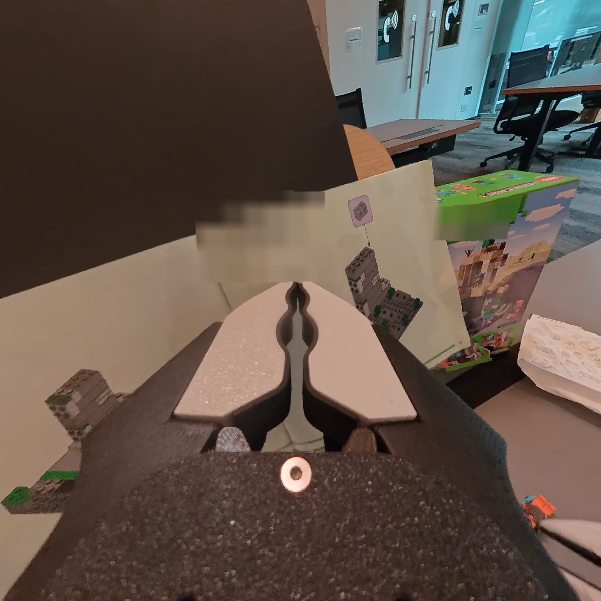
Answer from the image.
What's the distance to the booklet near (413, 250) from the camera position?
About 207 mm.

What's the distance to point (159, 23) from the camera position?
About 133 mm.

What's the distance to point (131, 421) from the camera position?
About 61 mm.

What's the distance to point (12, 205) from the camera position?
About 125 mm.

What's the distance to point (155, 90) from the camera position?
About 137 mm.

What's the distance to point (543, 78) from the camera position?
About 2577 mm.

